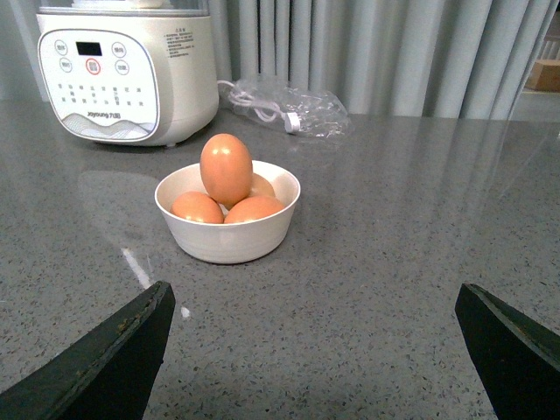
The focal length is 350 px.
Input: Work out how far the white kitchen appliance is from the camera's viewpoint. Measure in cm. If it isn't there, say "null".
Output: 41 centimeters
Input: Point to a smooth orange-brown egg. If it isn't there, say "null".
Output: x=226, y=169
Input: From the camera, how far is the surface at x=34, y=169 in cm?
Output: 43 centimeters
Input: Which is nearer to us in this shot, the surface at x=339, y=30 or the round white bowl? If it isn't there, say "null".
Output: the round white bowl
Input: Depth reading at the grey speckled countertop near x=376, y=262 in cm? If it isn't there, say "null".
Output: 28 centimeters
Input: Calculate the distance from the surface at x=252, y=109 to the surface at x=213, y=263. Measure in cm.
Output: 41 centimeters
